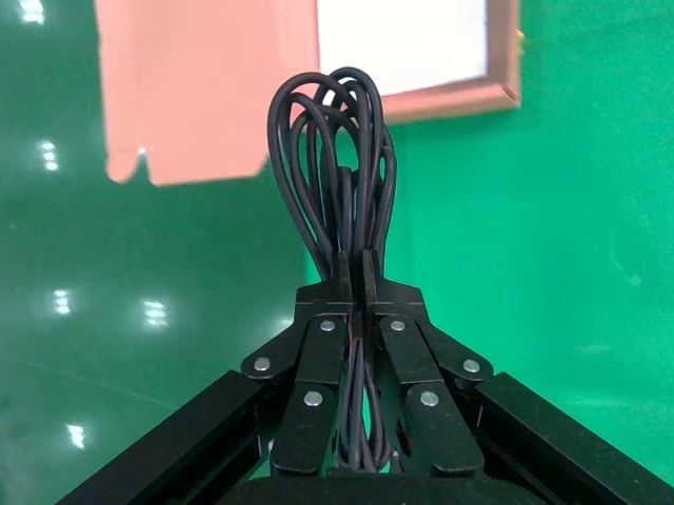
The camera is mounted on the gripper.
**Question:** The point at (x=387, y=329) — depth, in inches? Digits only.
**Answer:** 4.7

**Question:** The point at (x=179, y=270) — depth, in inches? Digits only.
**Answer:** 18.9

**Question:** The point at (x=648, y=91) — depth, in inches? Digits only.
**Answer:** 11.8

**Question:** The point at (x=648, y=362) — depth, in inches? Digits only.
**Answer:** 12.6

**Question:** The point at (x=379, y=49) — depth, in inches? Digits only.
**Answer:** 14.8

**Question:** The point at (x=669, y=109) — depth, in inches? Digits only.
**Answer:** 11.6

